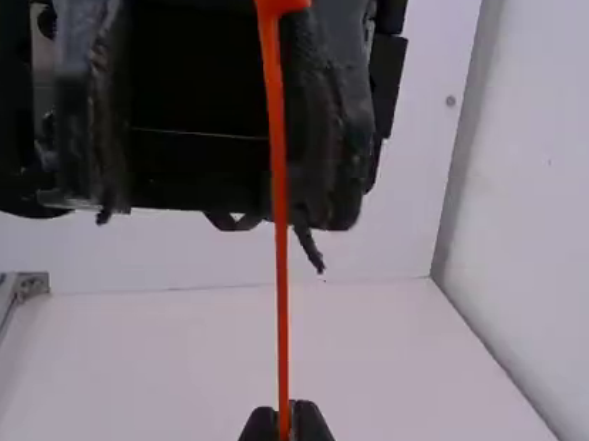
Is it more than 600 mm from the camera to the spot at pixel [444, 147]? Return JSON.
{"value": true}
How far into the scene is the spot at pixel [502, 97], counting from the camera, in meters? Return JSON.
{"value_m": 0.784}
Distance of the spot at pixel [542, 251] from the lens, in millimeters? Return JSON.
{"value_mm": 712}
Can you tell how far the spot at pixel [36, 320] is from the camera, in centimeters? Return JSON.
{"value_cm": 76.8}
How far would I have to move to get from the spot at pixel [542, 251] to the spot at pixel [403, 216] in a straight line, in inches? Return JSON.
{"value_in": 9.6}
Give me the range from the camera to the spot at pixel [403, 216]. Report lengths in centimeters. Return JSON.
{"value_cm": 90.6}
